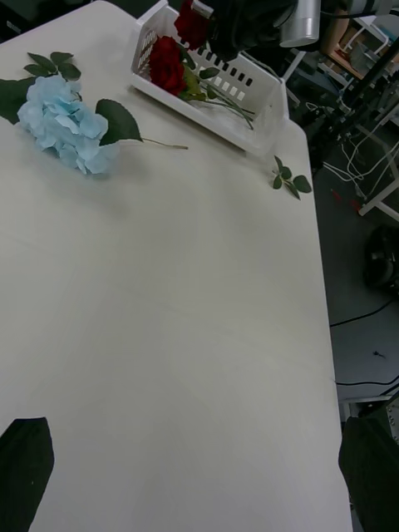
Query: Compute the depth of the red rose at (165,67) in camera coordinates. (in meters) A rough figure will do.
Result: 0.69
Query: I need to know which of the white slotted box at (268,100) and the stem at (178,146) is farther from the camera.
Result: white slotted box
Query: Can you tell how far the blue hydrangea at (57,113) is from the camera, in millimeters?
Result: 442
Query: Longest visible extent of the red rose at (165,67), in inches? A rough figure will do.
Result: 5
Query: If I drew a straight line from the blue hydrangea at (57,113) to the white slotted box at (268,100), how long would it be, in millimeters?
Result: 628
